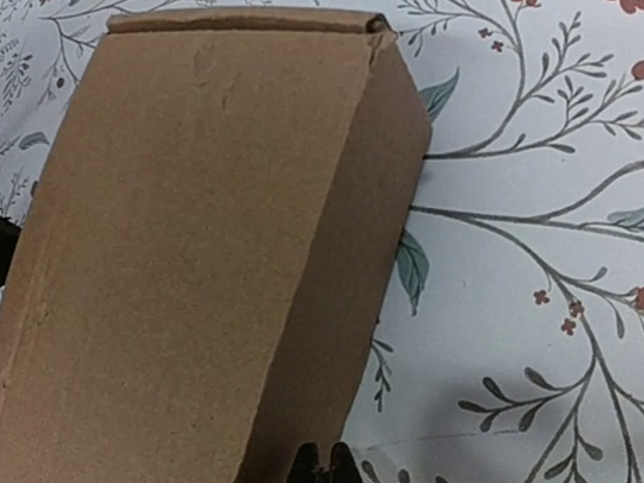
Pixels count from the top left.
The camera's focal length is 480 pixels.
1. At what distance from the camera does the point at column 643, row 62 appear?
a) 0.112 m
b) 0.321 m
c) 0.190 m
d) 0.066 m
a) 0.112 m
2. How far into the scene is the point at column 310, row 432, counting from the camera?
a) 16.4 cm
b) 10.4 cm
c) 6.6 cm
b) 10.4 cm
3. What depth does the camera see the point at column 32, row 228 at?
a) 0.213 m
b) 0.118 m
b) 0.118 m
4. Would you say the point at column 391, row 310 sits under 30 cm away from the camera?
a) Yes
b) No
a) Yes
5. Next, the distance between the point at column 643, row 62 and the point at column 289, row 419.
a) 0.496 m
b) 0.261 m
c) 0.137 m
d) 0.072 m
c) 0.137 m
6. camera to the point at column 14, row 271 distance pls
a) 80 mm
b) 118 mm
b) 118 mm
